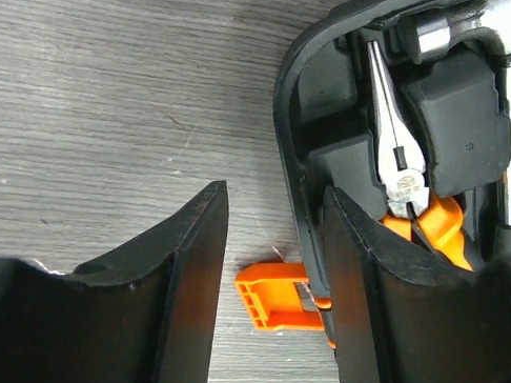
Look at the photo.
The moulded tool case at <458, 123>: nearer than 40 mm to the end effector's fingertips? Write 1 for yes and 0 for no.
0
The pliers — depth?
168 mm.
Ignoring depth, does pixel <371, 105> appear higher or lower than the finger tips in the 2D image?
Higher.
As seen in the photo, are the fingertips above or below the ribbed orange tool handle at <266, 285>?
Above.
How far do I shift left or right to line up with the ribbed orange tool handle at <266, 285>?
Left: 4 mm.
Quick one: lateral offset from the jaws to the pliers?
Right: 59 mm.
